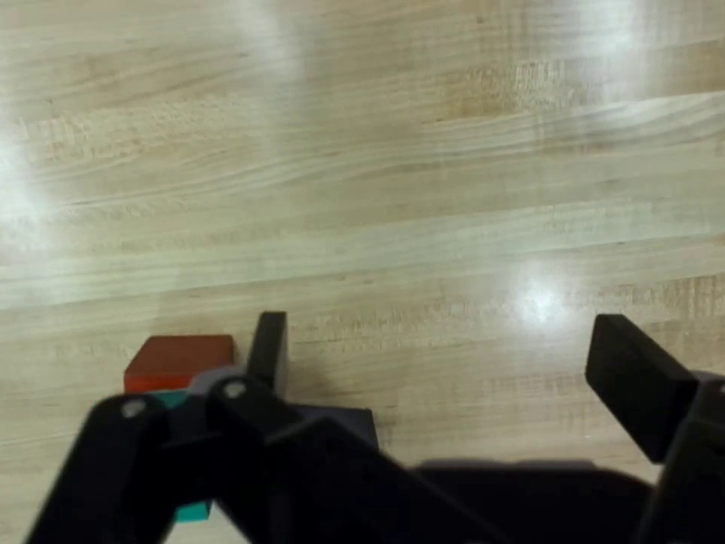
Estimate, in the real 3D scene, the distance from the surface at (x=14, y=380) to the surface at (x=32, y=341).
Roughly 29 mm
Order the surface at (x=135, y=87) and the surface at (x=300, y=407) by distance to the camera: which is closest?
The surface at (x=135, y=87)
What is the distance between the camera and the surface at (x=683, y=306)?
Roughly 345 mm
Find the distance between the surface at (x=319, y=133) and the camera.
Roughly 298 mm
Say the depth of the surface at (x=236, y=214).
Roughly 308 mm
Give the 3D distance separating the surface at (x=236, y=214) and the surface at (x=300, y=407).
Roughly 126 mm
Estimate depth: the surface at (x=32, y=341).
Roughly 320 mm
